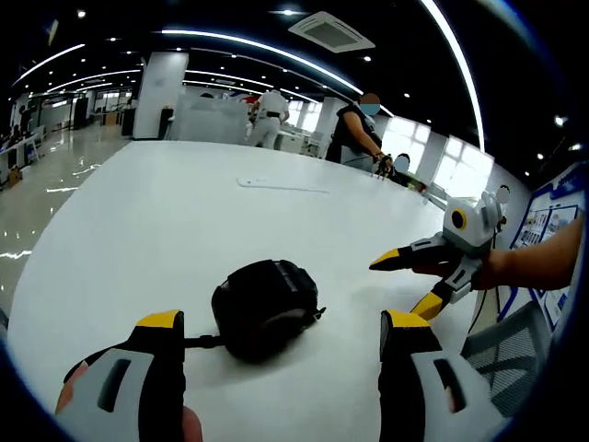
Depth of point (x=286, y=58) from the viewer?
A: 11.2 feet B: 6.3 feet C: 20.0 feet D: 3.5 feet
A
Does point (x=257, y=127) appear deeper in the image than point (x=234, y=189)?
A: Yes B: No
A
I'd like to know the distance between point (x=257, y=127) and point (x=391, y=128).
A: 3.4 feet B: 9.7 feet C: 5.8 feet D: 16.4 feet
D
